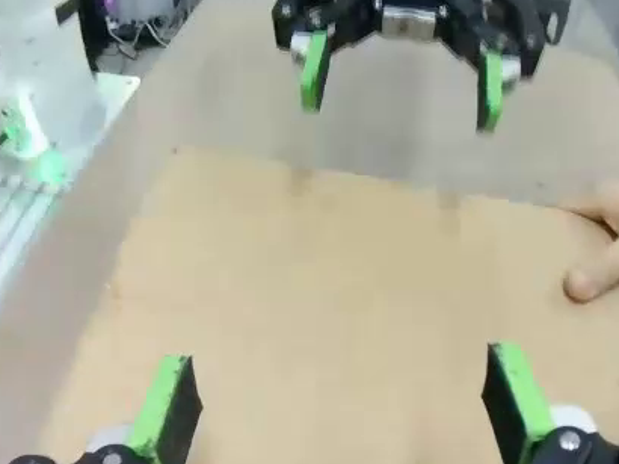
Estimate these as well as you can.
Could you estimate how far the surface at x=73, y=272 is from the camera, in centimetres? 38.4 centimetres
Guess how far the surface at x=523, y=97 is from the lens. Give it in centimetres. 59.0 centimetres
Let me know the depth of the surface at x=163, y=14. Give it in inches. 79.3 inches
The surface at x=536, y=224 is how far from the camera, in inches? 12.6 inches
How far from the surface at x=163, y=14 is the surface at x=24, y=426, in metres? 2.018 metres
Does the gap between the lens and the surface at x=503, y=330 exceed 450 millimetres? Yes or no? No
